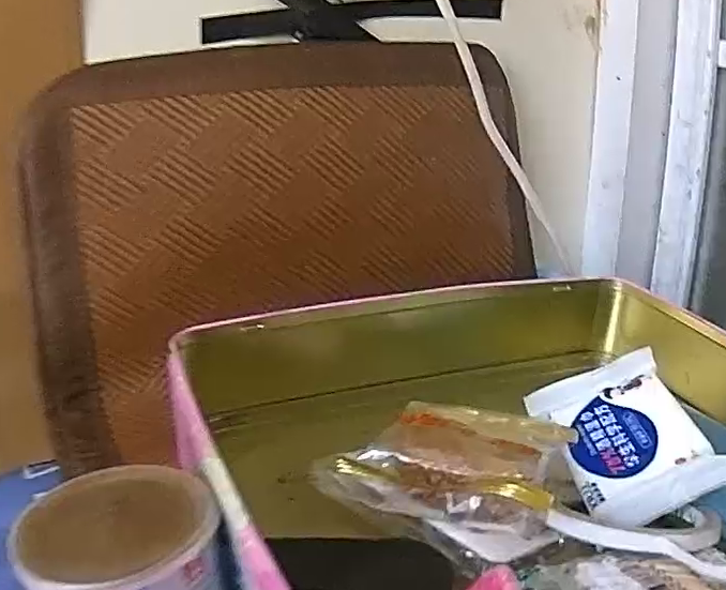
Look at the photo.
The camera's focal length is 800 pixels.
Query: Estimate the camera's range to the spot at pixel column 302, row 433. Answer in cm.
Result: 44.2 cm
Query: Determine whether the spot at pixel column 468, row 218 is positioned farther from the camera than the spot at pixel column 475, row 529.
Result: yes
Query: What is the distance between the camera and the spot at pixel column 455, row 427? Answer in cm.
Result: 35.8 cm
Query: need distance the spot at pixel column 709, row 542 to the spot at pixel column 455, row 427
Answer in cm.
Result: 12.5 cm
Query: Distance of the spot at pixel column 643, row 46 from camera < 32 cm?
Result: no
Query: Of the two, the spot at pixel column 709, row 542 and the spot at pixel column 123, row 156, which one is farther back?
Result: the spot at pixel column 123, row 156
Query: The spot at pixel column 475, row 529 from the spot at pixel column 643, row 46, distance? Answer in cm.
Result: 45.3 cm
